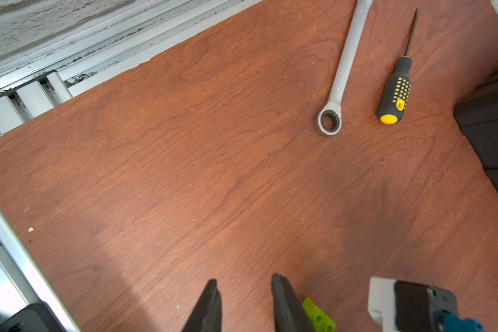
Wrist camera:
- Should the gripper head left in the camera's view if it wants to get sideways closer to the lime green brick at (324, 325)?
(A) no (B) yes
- A
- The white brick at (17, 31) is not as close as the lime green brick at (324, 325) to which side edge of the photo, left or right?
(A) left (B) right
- B
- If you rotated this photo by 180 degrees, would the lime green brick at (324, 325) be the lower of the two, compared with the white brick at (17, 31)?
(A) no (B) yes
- A
